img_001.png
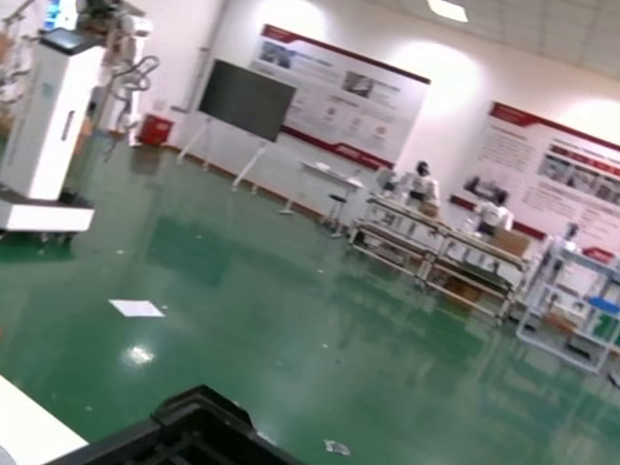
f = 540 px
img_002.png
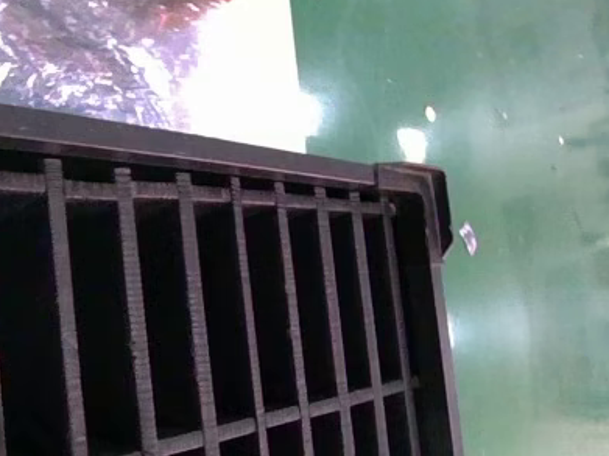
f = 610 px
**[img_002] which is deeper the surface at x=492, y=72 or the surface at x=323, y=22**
Of the surface at x=492, y=72 and the surface at x=323, y=22, the one farther from the camera is the surface at x=492, y=72.

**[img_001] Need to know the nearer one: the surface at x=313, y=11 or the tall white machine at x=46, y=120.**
The surface at x=313, y=11 and the tall white machine at x=46, y=120 differ in depth, and the closer of them is the tall white machine at x=46, y=120.

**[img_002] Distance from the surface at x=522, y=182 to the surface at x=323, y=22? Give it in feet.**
Between the surface at x=323, y=22 and the surface at x=522, y=182, the distance is 4.4 feet.

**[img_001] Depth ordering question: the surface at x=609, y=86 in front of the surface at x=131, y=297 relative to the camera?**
No

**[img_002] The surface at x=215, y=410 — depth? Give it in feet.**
The surface at x=215, y=410 has a depth from the camera of 1.2 feet.

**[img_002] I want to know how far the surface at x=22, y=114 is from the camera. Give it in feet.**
The range from the camera to the surface at x=22, y=114 is 0.9 feet.

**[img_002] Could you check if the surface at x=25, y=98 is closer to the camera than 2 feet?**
Yes

